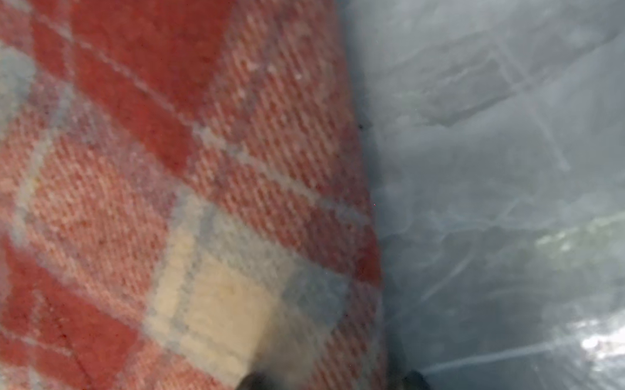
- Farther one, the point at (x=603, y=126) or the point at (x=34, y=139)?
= point at (x=34, y=139)
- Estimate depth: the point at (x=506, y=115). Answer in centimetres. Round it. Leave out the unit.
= 8
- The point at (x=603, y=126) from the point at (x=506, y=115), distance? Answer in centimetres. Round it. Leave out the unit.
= 2
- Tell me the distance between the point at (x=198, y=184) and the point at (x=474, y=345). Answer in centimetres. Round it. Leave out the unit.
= 7
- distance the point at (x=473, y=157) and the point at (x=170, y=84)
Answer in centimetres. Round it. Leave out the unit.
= 7
